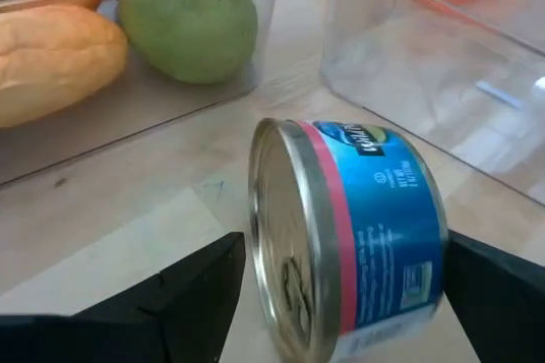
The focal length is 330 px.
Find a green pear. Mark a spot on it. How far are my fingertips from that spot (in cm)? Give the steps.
Where the fingertips would meet: at (338, 241), depth ~ 11.0 cm
Green pear: at (193, 33), depth ~ 16.8 cm
Forward = object depth - fingertip depth = 16.8 - 11.0 = 5.8 cm
Right of the fingertips ~ -6.9 cm
Down from the fingertips ~ -9.6 cm
Straight-line distance = sqrt(forward**2 + right**2 + down**2) = sqrt(5.8**2 + (-6.9)**2 + (-9.6)**2) = 13.2 cm
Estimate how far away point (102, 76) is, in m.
0.17
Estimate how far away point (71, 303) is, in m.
0.13
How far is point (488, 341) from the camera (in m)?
0.08
